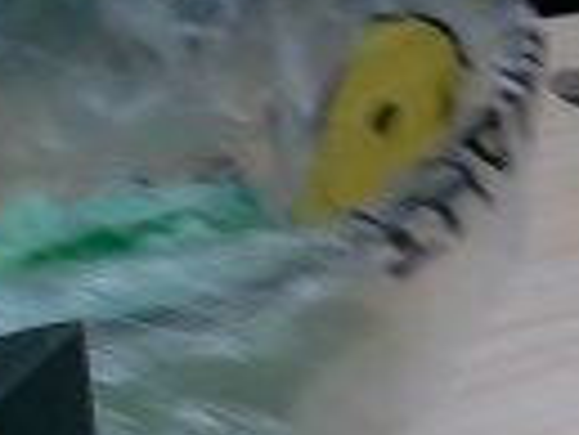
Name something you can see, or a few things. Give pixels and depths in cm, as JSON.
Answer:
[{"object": "yellow disc", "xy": [383, 109], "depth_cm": 20.0}, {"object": "green material", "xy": [20, 235], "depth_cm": 22.6}]

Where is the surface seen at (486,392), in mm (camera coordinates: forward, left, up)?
(338, -70, -62)

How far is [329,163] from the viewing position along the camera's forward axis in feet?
0.703

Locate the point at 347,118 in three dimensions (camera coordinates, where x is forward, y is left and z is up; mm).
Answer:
(208, -13, 21)

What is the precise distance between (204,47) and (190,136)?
0.071ft

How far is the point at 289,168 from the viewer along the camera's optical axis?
0.229m

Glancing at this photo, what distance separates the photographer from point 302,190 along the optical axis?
0.223 meters

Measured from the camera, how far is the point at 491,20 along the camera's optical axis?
19.1 centimetres

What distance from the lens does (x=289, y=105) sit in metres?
0.230

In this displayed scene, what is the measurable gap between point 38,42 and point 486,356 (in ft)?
0.638

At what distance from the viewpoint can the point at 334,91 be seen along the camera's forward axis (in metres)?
0.214

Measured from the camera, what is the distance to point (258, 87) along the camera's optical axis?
0.772ft

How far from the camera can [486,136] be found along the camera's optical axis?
0.164 m
